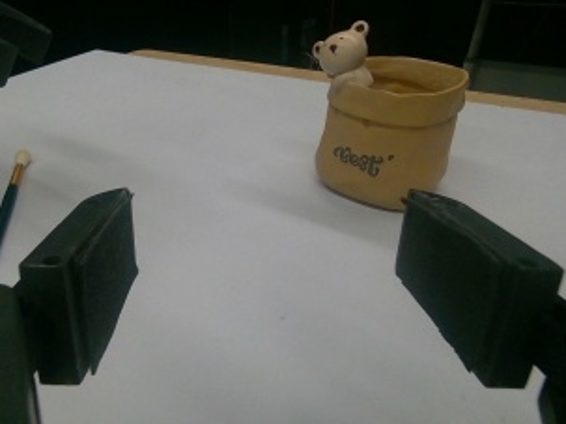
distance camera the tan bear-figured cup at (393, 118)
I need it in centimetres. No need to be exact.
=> Approximately 22 cm.
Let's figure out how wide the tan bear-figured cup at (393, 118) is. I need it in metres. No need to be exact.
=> Approximately 0.07 m.
